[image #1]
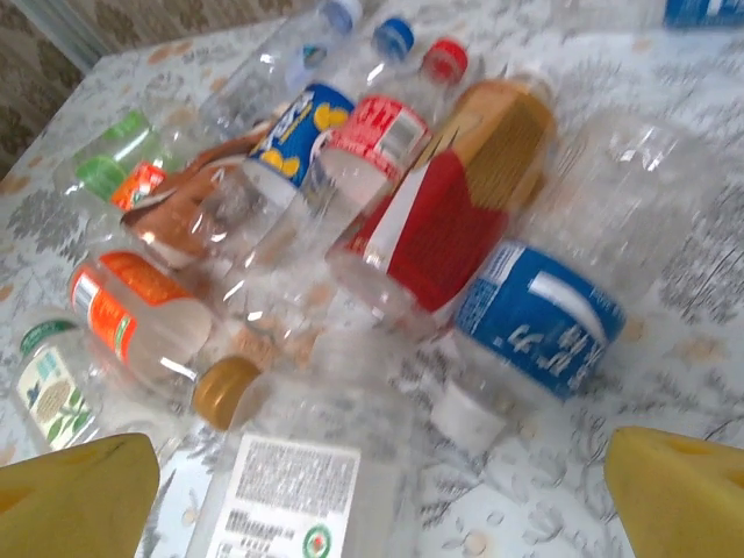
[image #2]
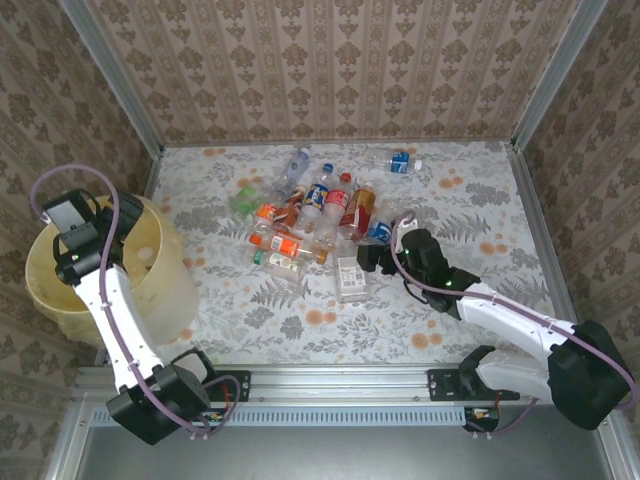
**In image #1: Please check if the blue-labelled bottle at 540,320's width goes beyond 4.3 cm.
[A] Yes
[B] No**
A

